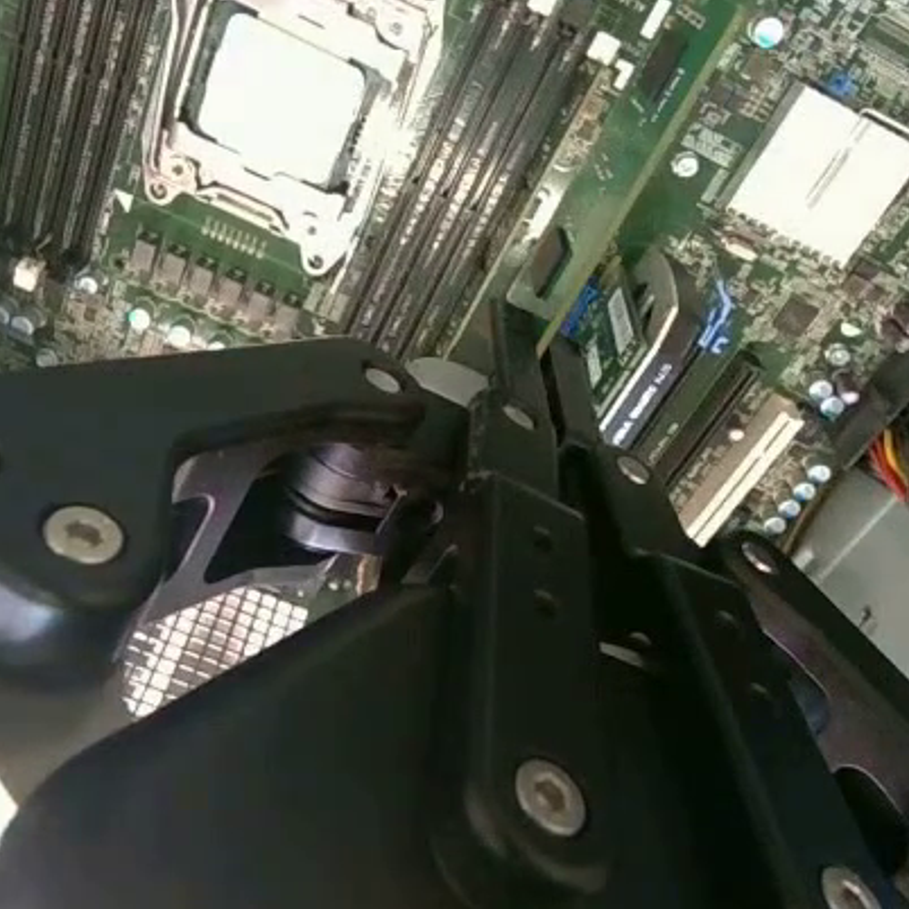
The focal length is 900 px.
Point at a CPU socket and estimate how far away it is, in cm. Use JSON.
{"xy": [297, 71], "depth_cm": 26.5}
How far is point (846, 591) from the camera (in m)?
0.310
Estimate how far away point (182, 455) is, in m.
0.089
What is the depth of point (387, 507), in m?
0.119
